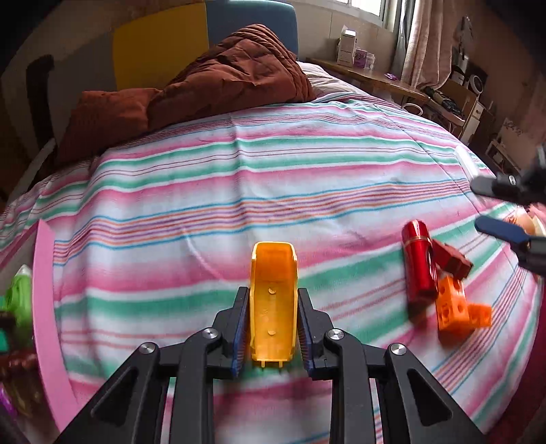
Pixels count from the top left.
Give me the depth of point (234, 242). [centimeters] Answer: About 15.0cm
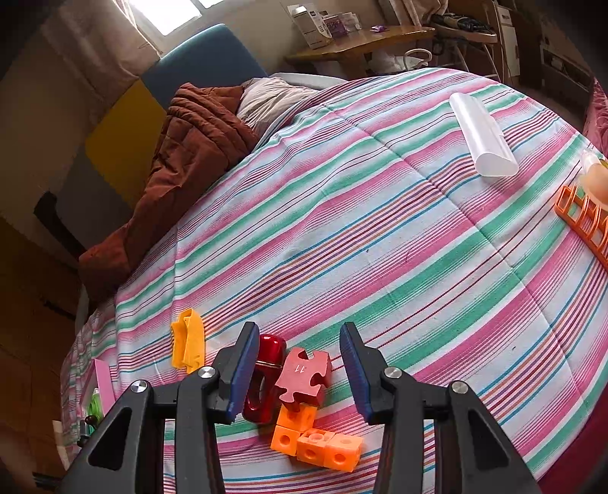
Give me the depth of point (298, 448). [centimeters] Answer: About 11.8cm
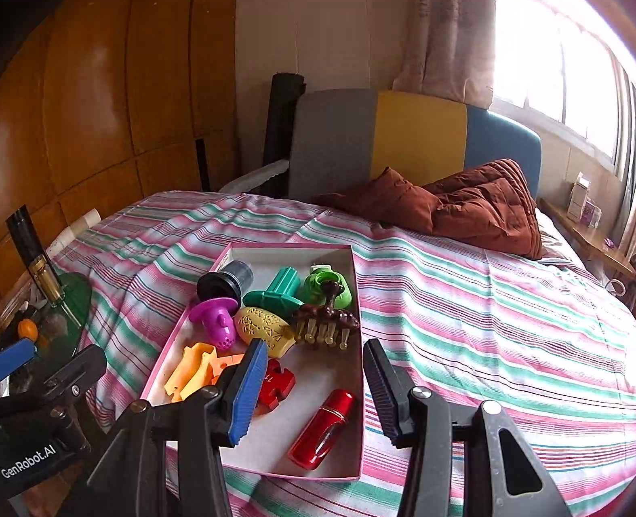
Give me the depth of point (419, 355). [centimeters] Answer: About 23.2cm
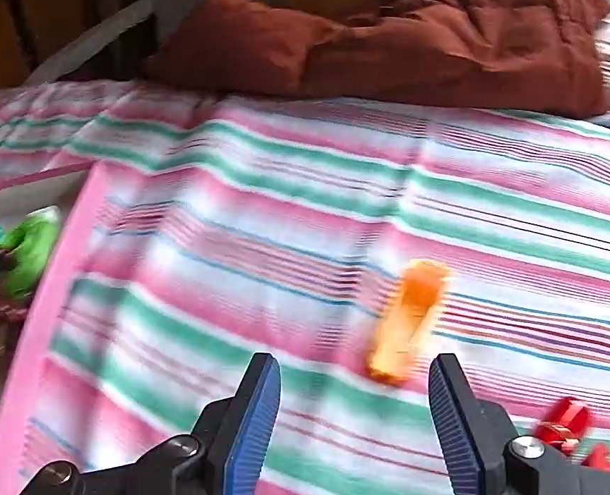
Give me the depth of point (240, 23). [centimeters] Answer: About 37.9cm
